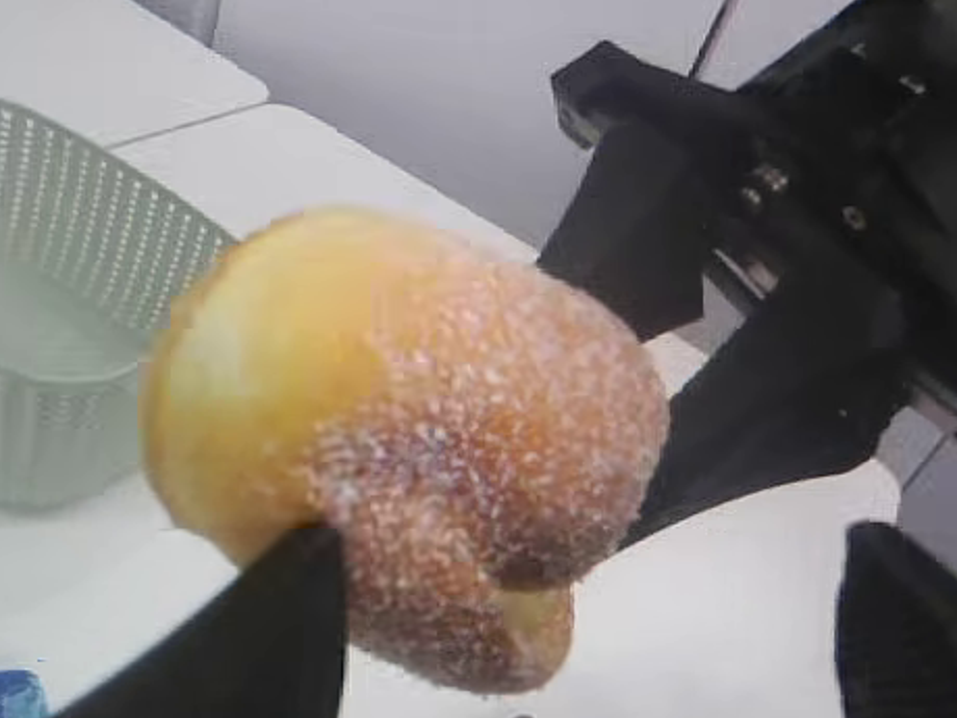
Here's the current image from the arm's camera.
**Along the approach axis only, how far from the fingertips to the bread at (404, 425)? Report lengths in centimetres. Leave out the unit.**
0.6

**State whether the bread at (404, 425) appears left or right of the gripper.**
left

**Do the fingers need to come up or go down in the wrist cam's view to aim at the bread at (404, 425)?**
up

